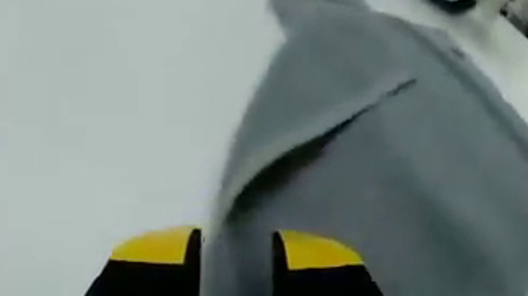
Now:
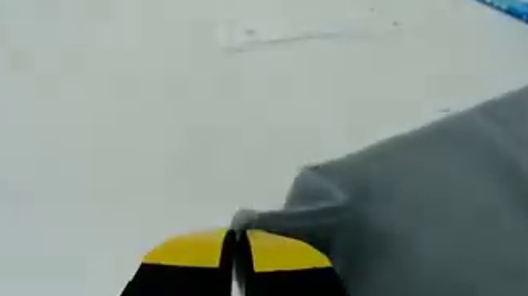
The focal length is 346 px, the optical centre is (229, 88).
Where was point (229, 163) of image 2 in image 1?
out of view
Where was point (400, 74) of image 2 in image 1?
out of view
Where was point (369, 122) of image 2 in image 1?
out of view
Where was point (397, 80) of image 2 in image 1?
out of view
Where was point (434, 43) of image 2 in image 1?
out of view
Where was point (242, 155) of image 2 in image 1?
out of view
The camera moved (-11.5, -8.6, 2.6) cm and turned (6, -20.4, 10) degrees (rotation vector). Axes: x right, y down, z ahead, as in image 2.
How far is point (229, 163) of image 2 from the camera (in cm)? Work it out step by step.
In image 1: out of view, so can't triangulate
Depth by eye ≈ 25.0 cm
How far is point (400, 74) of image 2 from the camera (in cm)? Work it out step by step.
In image 1: out of view, so can't triangulate
Depth by eye ≈ 33.5 cm
